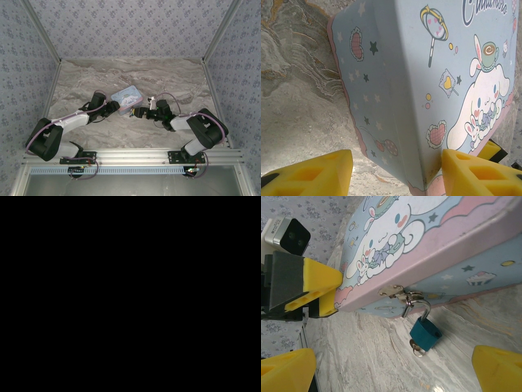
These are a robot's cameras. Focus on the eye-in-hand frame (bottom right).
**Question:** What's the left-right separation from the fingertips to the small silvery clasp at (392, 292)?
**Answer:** 0.1 cm to the left

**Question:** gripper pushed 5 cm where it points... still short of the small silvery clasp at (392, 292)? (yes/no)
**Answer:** no

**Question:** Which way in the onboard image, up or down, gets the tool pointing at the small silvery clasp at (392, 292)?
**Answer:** up

